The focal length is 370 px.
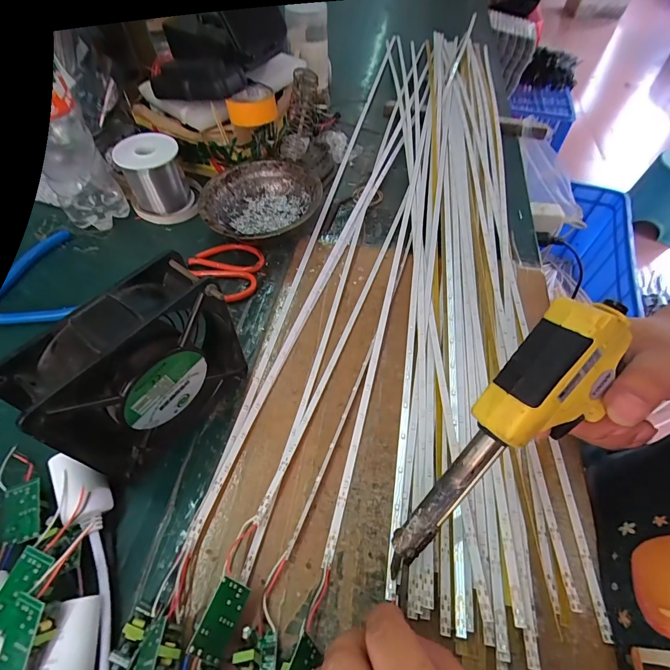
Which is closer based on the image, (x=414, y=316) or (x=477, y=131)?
(x=414, y=316)

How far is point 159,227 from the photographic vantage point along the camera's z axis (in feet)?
1.402

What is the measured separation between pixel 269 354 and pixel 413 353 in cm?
12.4

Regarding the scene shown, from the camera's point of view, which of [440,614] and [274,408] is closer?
[440,614]

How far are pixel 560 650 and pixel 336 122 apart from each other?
2.022ft

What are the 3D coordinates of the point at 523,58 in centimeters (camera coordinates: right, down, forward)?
(76.9, -112.8, 152.7)

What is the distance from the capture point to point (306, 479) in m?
0.265

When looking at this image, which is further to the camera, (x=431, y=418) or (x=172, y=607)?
(x=431, y=418)

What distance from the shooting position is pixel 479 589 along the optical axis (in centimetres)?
21.1

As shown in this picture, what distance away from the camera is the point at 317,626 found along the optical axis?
219mm

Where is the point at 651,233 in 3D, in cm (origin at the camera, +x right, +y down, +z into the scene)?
(135.1, -43.2, 159.9)

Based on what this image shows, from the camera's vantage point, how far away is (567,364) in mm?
183

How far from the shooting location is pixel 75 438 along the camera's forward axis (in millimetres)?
207

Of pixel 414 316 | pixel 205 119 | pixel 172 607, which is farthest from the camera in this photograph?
pixel 205 119

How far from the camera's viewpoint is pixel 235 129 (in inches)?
16.58

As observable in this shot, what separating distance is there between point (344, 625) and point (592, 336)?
210 millimetres

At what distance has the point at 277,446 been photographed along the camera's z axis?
0.917ft

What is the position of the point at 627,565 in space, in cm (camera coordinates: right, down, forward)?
(16.9, 13.4, 21.7)

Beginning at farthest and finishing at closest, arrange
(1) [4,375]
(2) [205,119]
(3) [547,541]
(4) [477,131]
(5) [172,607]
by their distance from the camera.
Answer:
1. (4) [477,131]
2. (2) [205,119]
3. (3) [547,541]
4. (5) [172,607]
5. (1) [4,375]

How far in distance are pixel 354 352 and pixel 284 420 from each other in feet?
0.277

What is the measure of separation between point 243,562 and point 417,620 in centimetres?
11.0

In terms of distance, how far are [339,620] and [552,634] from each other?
0.123 meters

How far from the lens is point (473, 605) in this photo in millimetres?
218
